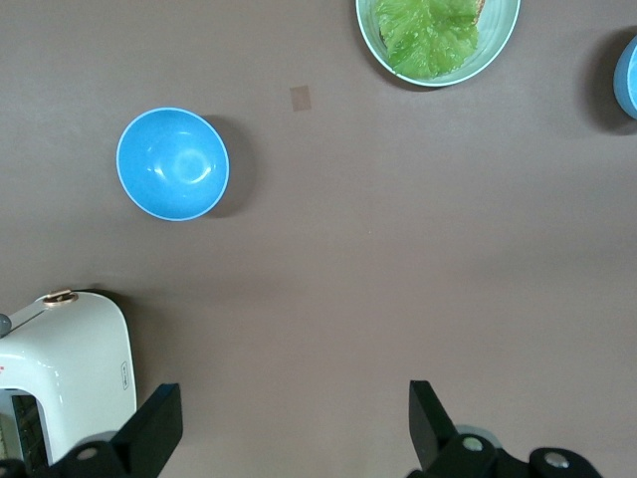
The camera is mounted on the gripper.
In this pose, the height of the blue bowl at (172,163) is 51mm.
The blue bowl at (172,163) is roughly 131mm across.
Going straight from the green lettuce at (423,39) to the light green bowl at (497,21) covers 101mm.
